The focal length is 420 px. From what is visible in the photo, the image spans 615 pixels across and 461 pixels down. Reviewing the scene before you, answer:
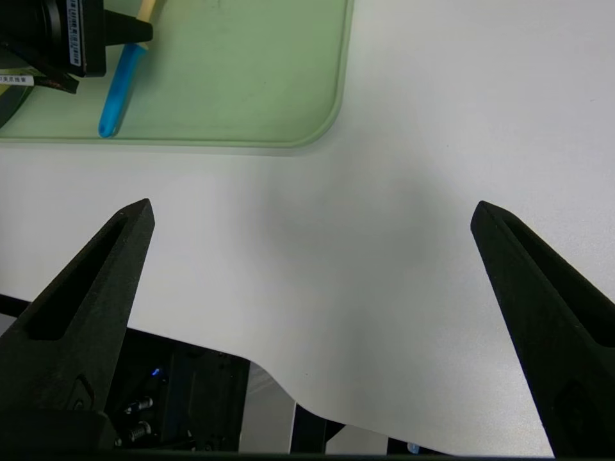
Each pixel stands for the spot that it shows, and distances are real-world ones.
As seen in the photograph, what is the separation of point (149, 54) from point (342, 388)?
293 mm

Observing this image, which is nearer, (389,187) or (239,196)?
(389,187)

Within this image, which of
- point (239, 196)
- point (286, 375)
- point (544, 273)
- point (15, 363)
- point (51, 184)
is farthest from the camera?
point (51, 184)

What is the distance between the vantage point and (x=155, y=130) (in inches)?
12.61

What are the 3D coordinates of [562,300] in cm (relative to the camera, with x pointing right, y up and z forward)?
(4.9, -1.4, 8.3)

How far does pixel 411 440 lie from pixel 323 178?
0.17 m

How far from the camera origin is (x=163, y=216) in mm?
314

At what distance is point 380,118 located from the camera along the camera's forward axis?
0.878ft

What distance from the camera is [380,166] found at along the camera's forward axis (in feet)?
0.87

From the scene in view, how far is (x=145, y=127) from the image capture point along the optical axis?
12.75 inches

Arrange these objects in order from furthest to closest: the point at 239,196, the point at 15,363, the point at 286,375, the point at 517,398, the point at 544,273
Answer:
the point at 239,196
the point at 286,375
the point at 517,398
the point at 544,273
the point at 15,363

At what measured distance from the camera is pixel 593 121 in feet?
0.76

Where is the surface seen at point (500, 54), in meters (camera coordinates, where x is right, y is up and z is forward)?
(0.111, 0.102, 0.249)

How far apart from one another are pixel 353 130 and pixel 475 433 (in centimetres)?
19.2

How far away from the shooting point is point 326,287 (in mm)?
270

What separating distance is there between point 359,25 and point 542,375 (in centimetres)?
25.1

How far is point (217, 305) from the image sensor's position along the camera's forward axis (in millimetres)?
293

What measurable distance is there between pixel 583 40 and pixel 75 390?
284 millimetres

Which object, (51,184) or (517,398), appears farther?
(51,184)

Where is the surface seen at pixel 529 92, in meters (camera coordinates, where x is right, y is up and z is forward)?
(0.124, 0.077, 0.242)

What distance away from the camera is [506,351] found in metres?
0.23

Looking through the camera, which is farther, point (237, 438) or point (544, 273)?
point (237, 438)

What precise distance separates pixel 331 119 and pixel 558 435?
0.732ft
